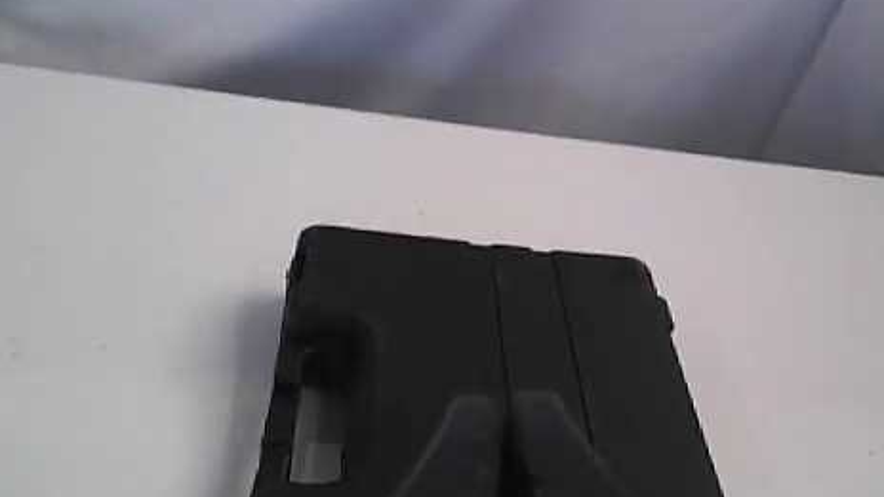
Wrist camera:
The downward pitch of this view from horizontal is 38 degrees.
